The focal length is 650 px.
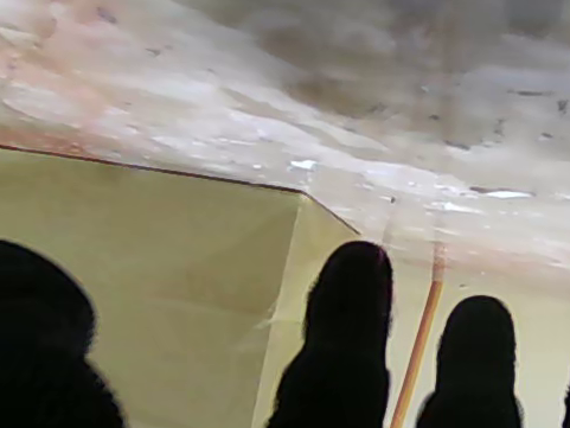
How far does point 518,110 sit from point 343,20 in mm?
47

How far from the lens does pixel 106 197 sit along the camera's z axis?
1.066 ft

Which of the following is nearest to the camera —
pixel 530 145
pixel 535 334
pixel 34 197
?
pixel 530 145

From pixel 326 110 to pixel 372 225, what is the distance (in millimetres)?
182

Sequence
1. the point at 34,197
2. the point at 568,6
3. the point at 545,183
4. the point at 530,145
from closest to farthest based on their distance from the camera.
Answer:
the point at 568,6, the point at 530,145, the point at 545,183, the point at 34,197

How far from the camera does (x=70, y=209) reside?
329mm

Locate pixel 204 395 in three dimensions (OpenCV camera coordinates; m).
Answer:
(-0.033, 0.078, 0.283)

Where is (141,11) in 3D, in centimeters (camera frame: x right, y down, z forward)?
(-2.6, -3.9, 13.9)

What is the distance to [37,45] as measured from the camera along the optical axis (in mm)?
176

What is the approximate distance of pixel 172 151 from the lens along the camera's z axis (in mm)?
268

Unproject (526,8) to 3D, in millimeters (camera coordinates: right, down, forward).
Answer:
(38, -32, 99)

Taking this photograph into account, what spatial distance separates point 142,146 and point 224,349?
0.089 m

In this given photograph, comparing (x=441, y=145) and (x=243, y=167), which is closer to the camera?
(x=441, y=145)

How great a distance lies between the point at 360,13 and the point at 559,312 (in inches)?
23.49

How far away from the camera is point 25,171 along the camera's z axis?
343 millimetres

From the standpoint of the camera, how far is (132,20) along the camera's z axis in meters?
0.146

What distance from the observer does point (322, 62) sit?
0.463ft

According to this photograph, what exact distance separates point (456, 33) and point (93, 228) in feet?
0.794

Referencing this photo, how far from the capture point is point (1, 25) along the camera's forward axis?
169 mm

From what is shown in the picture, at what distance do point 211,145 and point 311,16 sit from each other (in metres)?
0.126

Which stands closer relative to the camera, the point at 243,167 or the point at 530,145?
the point at 530,145

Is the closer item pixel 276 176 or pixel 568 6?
pixel 568 6

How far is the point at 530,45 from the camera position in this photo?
0.110 m
